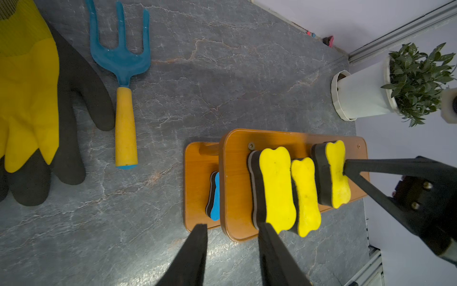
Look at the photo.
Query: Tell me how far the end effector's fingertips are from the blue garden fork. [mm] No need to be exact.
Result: approx. 246 mm
